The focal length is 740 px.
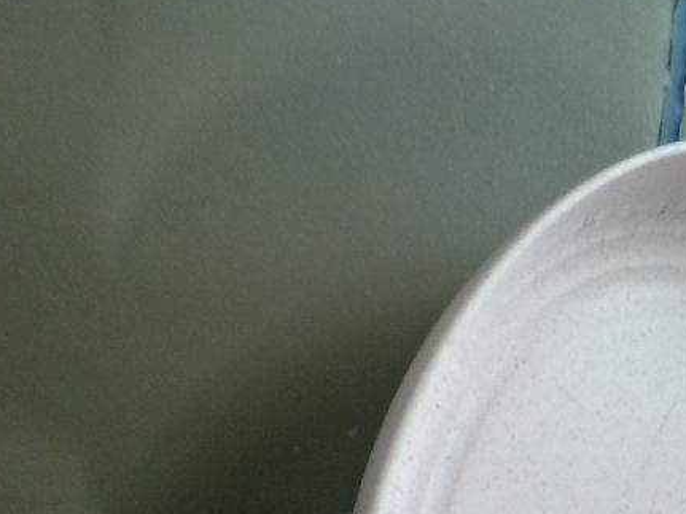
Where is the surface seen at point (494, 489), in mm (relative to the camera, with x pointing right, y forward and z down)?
(39, 193, 60)

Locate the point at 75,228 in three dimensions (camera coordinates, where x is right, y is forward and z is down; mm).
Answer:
(-73, 198, -8)

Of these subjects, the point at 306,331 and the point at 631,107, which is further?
the point at 631,107

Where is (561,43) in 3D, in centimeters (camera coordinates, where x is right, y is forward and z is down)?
(7.5, 26.3, -7.4)

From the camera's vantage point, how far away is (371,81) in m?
0.235

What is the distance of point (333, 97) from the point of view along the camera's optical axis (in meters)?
0.230

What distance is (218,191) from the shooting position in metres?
0.215

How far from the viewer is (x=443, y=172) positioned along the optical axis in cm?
24.6

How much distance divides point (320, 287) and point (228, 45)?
0.253ft

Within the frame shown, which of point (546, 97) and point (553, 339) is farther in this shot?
point (546, 97)

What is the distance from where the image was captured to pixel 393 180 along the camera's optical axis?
23.9 centimetres

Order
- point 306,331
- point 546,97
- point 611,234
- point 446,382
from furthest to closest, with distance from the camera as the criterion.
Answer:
point 546,97
point 306,331
point 611,234
point 446,382

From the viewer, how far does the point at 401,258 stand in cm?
23.9

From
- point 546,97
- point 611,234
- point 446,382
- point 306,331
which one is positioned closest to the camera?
point 446,382

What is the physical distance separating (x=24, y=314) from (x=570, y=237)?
0.143 m

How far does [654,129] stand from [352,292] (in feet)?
0.436

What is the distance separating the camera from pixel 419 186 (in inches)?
9.54

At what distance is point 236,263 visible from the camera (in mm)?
217

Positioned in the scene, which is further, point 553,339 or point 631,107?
point 631,107

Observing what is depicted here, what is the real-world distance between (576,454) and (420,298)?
6.6 cm

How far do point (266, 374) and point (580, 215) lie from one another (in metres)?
0.099

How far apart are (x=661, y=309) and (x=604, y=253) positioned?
0.034 m

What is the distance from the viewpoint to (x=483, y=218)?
25.2 cm
